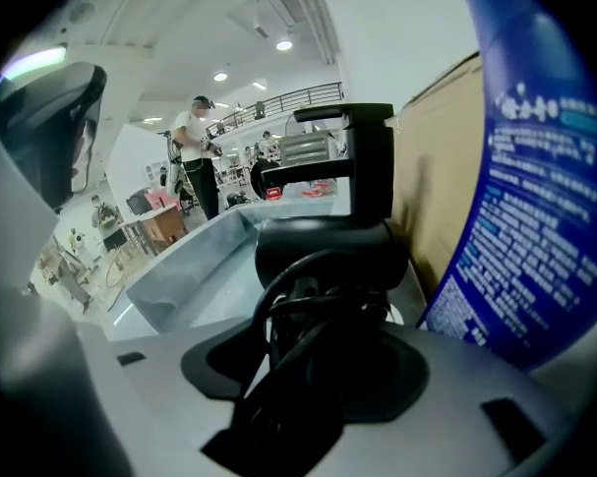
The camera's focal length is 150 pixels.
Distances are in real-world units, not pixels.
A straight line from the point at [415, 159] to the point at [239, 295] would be 41.3 cm long.
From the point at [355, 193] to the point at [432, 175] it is 9.4 cm.
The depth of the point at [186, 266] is 32.0 cm.
